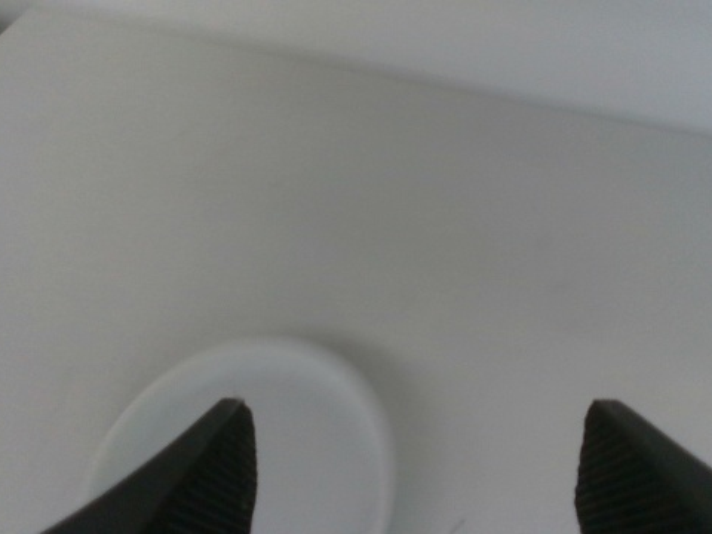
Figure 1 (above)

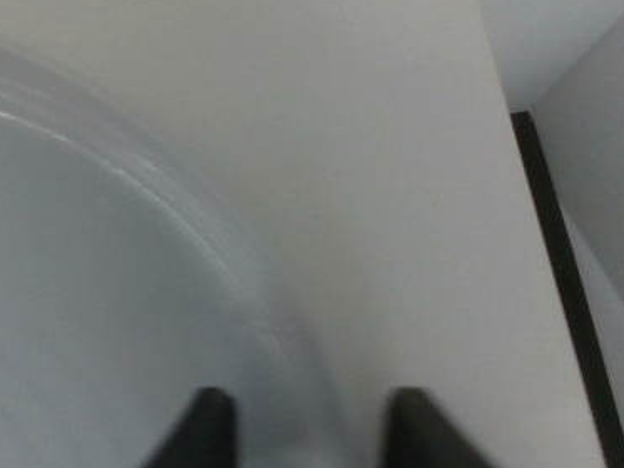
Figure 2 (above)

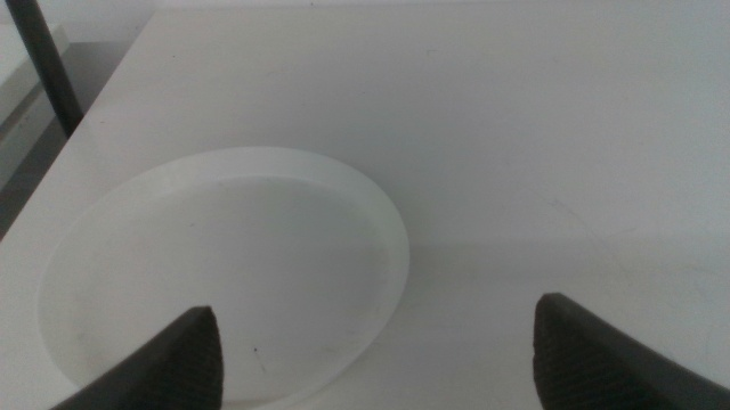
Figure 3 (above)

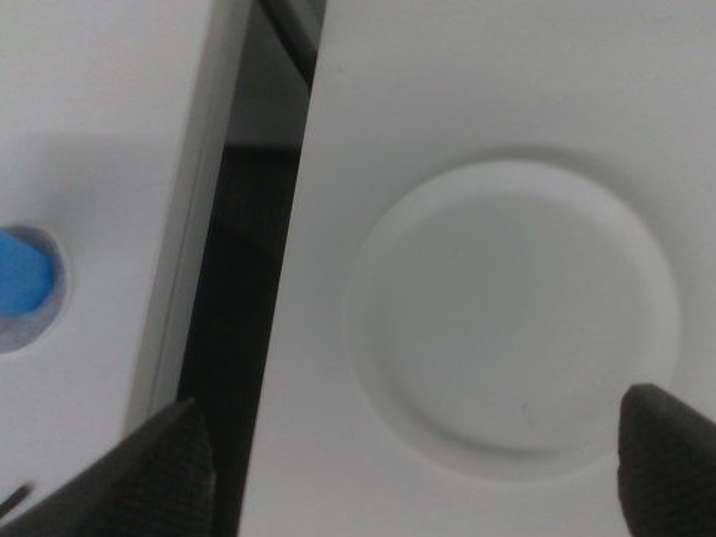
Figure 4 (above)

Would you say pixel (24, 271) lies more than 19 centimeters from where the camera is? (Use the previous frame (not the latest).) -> yes
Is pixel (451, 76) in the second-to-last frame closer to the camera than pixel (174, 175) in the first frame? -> yes
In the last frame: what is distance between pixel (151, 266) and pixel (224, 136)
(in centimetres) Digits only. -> 11
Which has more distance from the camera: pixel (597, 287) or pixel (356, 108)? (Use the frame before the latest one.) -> pixel (356, 108)
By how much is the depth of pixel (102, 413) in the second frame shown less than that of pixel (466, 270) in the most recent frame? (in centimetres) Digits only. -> 27
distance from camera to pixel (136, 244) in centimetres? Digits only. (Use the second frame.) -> 13
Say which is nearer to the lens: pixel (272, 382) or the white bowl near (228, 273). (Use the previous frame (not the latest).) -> pixel (272, 382)
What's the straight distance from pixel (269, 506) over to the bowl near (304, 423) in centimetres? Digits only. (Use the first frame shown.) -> 5
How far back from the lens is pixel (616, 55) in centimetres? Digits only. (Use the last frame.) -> 41
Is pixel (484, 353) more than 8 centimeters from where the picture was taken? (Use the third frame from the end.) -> yes
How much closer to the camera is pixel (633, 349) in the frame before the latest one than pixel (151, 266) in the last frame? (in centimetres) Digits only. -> 36
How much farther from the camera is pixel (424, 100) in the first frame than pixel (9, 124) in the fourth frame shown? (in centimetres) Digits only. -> 8
